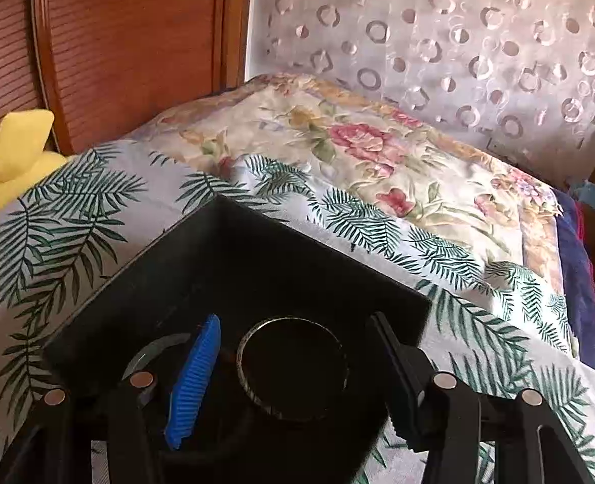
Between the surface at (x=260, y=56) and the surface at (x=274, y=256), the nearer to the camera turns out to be the surface at (x=274, y=256).
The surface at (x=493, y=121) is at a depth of 148.2 centimetres.
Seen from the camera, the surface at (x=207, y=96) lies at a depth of 103.5 centimetres.
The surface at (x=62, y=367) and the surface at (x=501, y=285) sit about 67.7 centimetres from each other.
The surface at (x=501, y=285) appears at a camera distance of 53.5 centimetres.
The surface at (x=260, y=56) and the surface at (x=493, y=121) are 159.5 centimetres apart.
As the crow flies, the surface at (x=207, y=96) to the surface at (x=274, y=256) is 107.7 centimetres.
